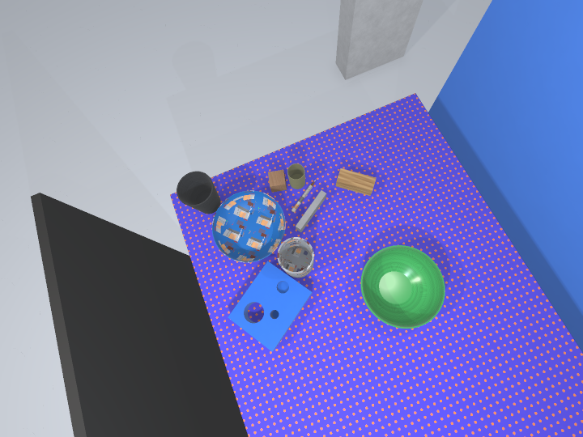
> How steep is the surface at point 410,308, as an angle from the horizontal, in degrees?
33
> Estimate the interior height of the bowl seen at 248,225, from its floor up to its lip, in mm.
46
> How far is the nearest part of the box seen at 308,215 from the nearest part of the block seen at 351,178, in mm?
39
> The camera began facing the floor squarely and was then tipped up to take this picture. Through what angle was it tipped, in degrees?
16
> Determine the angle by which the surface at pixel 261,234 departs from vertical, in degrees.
90
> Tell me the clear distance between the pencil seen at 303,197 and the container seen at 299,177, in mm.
12
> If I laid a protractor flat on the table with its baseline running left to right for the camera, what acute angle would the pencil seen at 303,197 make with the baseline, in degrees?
55
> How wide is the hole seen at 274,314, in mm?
20
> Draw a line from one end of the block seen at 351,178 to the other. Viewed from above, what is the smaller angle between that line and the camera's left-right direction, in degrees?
19
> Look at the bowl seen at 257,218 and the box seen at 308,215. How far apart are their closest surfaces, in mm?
26
